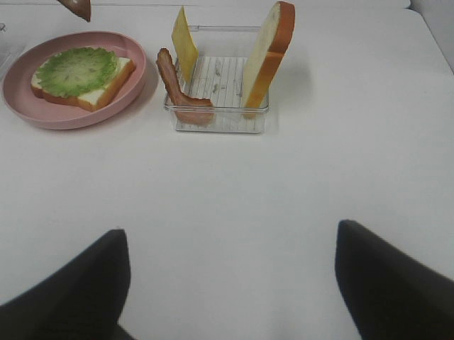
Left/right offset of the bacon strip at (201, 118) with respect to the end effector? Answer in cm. Left by 2.7 centimetres
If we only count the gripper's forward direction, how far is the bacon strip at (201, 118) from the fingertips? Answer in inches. Approx. 13.5 inches
